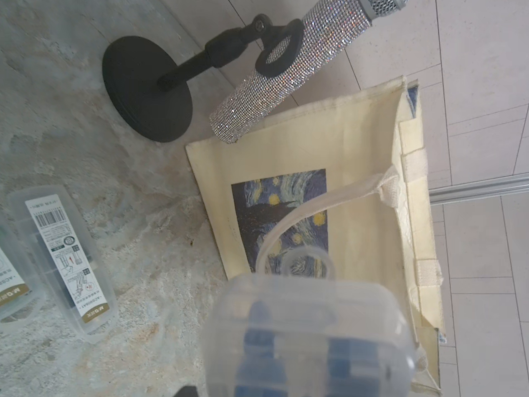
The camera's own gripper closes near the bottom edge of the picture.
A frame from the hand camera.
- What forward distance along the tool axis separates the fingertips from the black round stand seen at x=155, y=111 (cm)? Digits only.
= 30.1
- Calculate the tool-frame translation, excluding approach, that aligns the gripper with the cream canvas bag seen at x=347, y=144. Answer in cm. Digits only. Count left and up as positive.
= [-6.1, +3.6]
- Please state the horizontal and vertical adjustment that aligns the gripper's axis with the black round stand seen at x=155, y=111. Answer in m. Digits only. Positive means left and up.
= [+0.159, +0.060]
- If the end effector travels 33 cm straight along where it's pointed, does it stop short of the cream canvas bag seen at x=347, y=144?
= No
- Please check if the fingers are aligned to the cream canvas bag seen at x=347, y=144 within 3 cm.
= No
